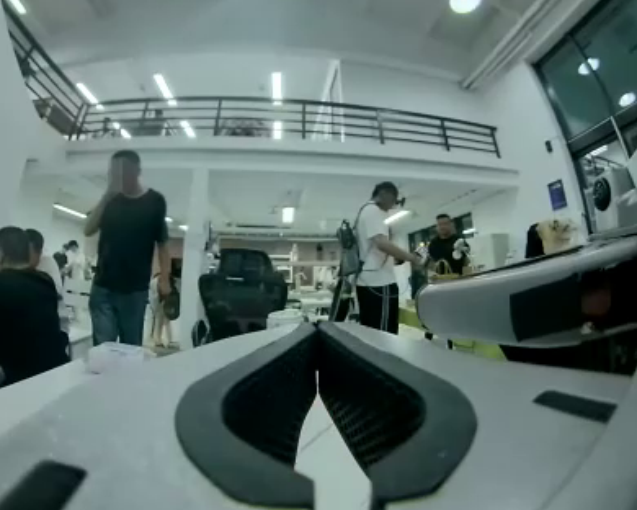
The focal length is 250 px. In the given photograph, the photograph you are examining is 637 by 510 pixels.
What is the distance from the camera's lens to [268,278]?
1349 millimetres

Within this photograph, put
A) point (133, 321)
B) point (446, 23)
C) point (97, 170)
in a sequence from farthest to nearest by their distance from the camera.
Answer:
1. point (446, 23)
2. point (97, 170)
3. point (133, 321)

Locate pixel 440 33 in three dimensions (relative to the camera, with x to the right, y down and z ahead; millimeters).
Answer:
(2815, -4724, 3786)

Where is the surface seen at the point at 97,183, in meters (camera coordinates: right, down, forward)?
(-3.962, -1.082, 3.367)

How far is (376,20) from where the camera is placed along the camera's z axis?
3656 mm

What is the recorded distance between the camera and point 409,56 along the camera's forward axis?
4001mm

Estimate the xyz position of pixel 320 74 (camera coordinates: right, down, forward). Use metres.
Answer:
(0.091, -4.186, 4.792)

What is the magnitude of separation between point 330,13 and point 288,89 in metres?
2.164

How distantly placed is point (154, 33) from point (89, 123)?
7.595 feet

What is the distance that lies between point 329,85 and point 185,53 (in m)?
3.273

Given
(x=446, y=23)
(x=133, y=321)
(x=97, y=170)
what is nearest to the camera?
(x=133, y=321)

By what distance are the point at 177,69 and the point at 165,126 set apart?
2543 mm

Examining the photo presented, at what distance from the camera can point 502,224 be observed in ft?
15.054

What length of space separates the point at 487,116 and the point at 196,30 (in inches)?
258.01

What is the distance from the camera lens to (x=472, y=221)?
5465mm

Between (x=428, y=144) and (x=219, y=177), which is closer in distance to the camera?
(x=219, y=177)

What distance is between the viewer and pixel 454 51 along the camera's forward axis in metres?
4.190

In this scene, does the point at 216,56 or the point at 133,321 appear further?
the point at 216,56

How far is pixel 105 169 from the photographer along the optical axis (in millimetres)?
2875

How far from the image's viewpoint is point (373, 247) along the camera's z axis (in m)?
1.997

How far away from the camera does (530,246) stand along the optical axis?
11.850ft

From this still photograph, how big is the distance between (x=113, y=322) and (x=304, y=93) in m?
6.282

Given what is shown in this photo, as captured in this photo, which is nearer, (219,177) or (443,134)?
(219,177)
